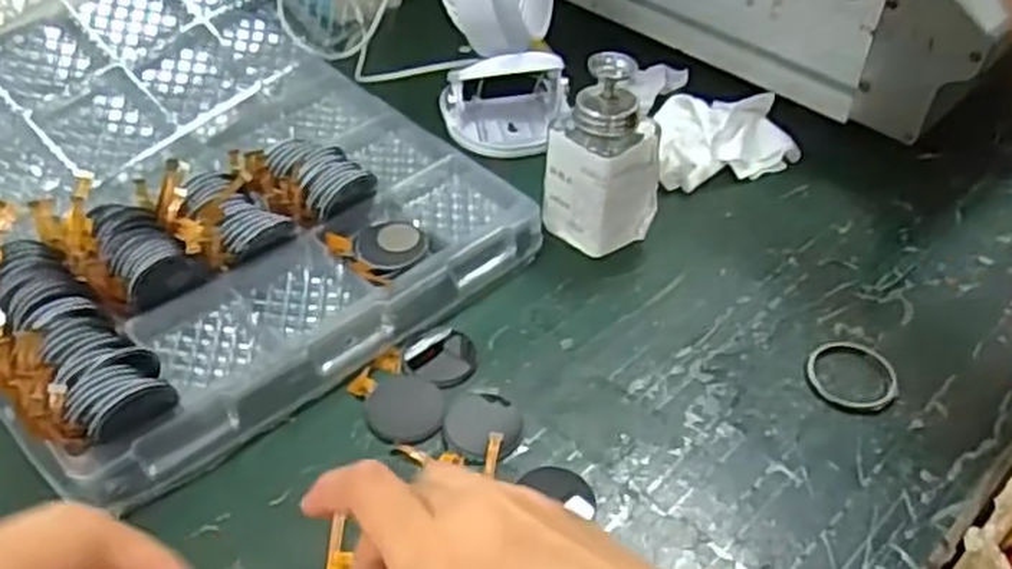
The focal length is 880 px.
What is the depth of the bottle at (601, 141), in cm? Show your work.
Endpoints: (605, 51), (597, 258)
Actual span ≈ 12.5 cm
Span in the image = √((605 − 597)² + (258 − 51)²) = 207 px
Distance from the camera = focal length × actual span / span in the image = 880 × 12.5 / 207 = 53.1 cm
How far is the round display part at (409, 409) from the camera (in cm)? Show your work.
Endpoints: (363, 409), (445, 409)
Actual span ≈ 4.3 cm
Span in the image = 445 − 363 = 82 px
Distance from the camera = focal length × actual span / span in the image = 880 × 4.3 / 82 = 46.1 cm
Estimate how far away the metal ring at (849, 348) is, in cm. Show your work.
Endpoints: (804, 375), (897, 375)
Actual span ≈ 5.1 cm
Span in the image = 897 − 804 = 93 px
Distance from the camera = focal length × actual span / span in the image = 880 × 5.1 / 93 = 48.3 cm
